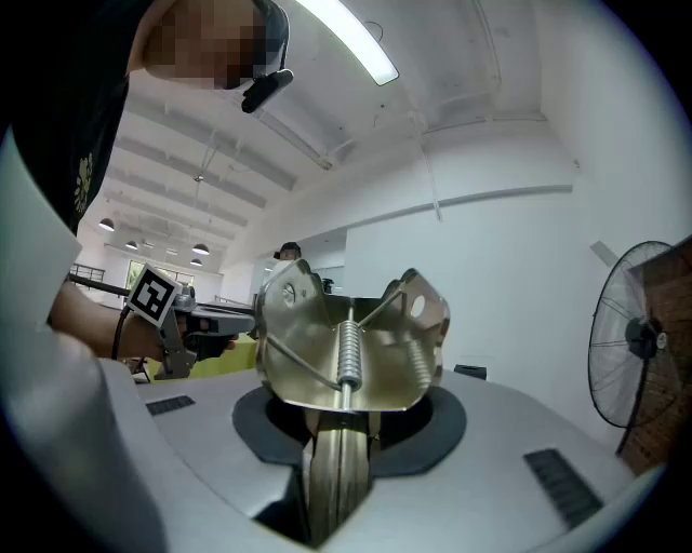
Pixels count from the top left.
[request] is the spot at pixel [261, 268] further away than 2 m from cam
[reply] Yes.
[request] Please determine how far apart the spot at pixel [449, 205] and the spot at pixel [366, 127] are.
[reply] Roughly 1.61 m.
[request] Say whether the spot at pixel [366, 127] is located less than 2.8 m from the camera that shot this.
[reply] Yes.
[request] Need the farther of the spot at pixel [479, 212] and the spot at pixel [351, 224] from the camera.
[reply] The spot at pixel [351, 224] is farther.
[request] How far away from the viewer does the spot at pixel [221, 146] sit?
[reply] 2.01 m from the camera.
[request] Distance from camera to the spot at pixel [449, 205]: does it exceed 2.1 m?
[reply] No.
[request] Estimate the camera's range to the spot at pixel [349, 213].
[reply] Estimated at 1.93 m.
